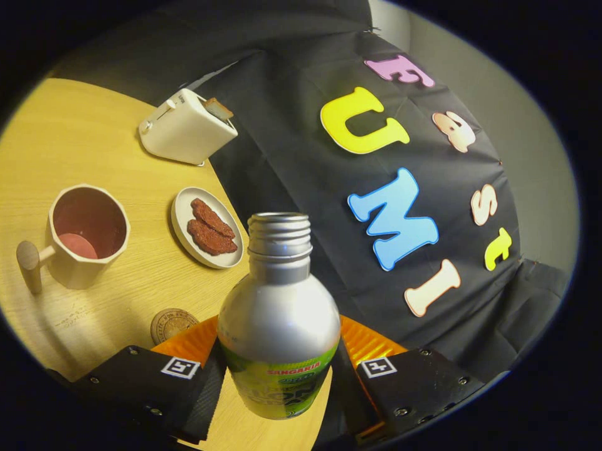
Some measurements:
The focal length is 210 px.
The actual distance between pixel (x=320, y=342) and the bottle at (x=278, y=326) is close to 23 mm.
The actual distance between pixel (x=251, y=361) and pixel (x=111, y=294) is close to 197 mm.
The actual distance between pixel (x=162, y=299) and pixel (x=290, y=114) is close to 758 mm.
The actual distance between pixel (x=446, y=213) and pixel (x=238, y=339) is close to 862 mm.
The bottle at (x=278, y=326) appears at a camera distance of 77 mm.
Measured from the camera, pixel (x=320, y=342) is 81 mm away.
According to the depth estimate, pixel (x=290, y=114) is 664 mm from the camera.
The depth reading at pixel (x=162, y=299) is 204 mm.
